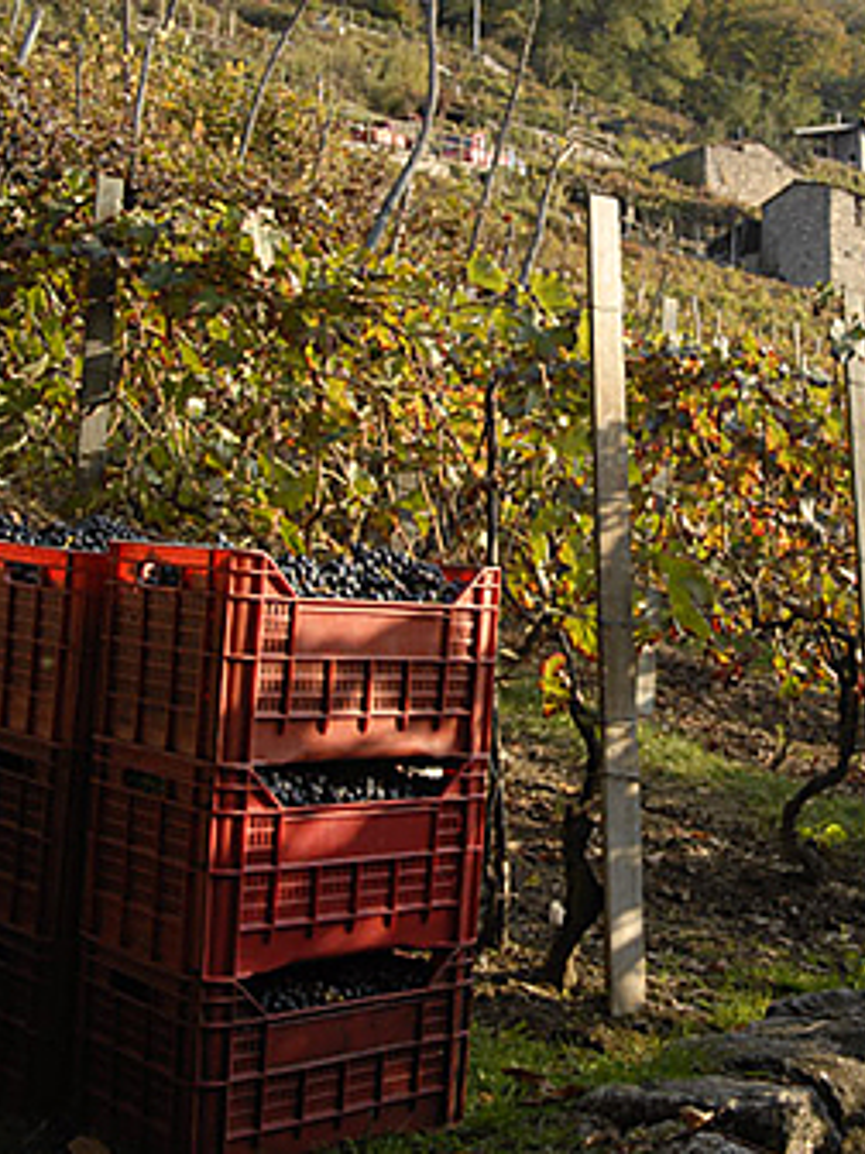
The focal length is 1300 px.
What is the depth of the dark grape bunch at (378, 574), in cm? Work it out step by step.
Edge pixels: (282, 574), (457, 583)
Physical size ≈ 35.1 cm
Size in pixels = √((457 - 282)² + (583 - 574)²) = 175 px
Distance from the camera = focal length × physical size / size in pixels = 1300 × 35.1 / 175 = 260.7 cm
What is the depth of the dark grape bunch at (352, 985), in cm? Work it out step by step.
Edge pixels: (250, 996), (436, 963)
Physical size ≈ 36.1 cm
Size in pixels = √((436 - 250)² + (996 - 963)²) = 189 px
Distance from the camera = focal length × physical size / size in pixels = 1300 × 36.1 / 189 = 248.3 cm
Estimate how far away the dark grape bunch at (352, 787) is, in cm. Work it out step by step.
Edge pixels: (266, 788), (448, 777)
Physical size ≈ 35.0 cm
Size in pixels = √((448 - 266)² + (788 - 777)²) = 182 px
Distance from the camera = focal length × physical size / size in pixels = 1300 × 35.0 / 182 = 250.0 cm
